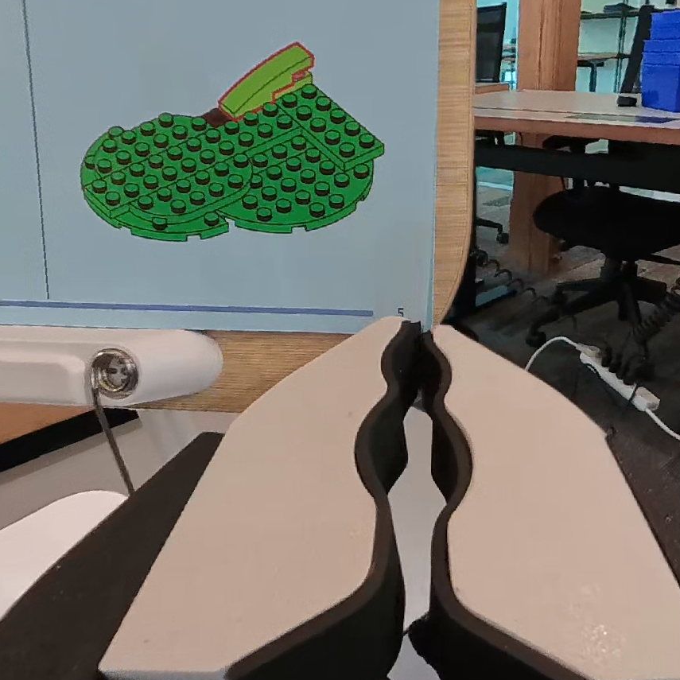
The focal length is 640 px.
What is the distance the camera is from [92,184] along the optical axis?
16.4 cm

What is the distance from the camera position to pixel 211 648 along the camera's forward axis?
66mm

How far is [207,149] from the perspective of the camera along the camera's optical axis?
156 mm

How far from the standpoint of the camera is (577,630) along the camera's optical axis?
63 mm

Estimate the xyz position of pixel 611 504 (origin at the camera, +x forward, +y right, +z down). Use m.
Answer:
(0.078, 0.035, 0.021)

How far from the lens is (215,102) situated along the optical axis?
6.07 inches

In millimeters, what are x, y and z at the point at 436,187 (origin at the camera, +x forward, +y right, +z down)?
(144, 22, -34)

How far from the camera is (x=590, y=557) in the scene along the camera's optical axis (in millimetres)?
71

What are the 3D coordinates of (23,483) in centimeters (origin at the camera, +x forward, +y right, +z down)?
(41.1, -18.7, 8.8)

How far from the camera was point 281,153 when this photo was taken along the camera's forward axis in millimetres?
152

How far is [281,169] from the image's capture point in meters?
0.15

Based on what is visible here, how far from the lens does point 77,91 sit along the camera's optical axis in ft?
0.53
